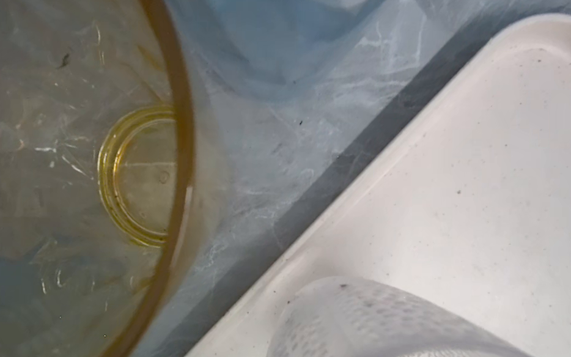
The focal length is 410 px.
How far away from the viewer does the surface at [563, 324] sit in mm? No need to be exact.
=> 190 mm, roughly.
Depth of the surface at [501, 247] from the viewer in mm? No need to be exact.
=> Somewhere near 190 mm.
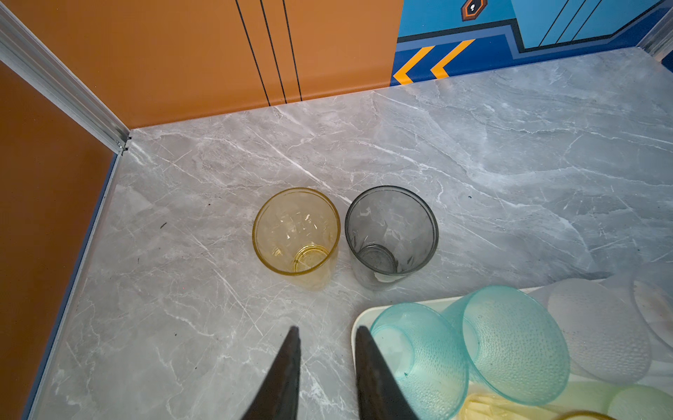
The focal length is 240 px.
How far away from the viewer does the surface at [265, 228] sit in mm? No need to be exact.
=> 241 mm, roughly.
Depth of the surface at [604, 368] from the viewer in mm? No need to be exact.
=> Somewhere near 189 mm.
